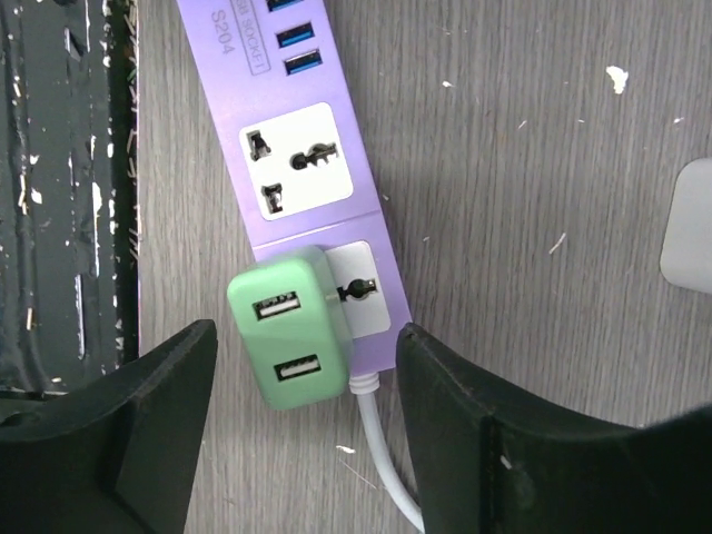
<question>Of point [45, 465] and the purple power strip near [303, 167], which lies nearer to the camera?</question>
<answer>point [45, 465]</answer>
<question>camera to point [646, 145] longer than camera to the green plug near [293, 339]?</question>
<answer>yes</answer>
<question>depth of point [47, 419]
A rough figure will do.</question>
<answer>3 in</answer>
<question>How long would a straight line from the green plug near [293, 339] to the purple power strip near [303, 167] be? A rough figure will do.</question>
<answer>3 in</answer>
<question>Which object has the greater depth, point [444, 490] or point [408, 362]?</question>
<answer>point [408, 362]</answer>
<question>How do point [517, 422] and point [159, 66] compare, which is closer to the camera?</question>
<answer>point [517, 422]</answer>
